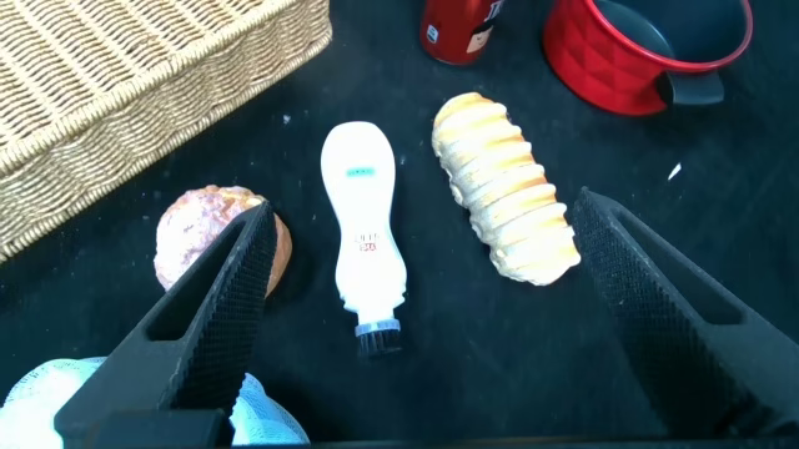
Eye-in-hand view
To grasp the long striped bread roll located at <501, 187>, what opening width is needed, in centimetres? Roughly is fine. Reply in plain English.
It's about 6cm across.
How much distance separates the camera from the white brush bottle located at <358, 173>, in centimetres? Roughly is fine. Reply in plain English.
Estimated at 25cm.
What distance is the long striped bread roll located at <501, 187> from the camera at, in centimetres? Roughly is fine. Reply in plain English.
The long striped bread roll located at <501, 187> sits about 26cm away.
Length of the long striped bread roll located at <501, 187>, in centimetres? Roughly is fine. Reply in plain English.
About 14cm.
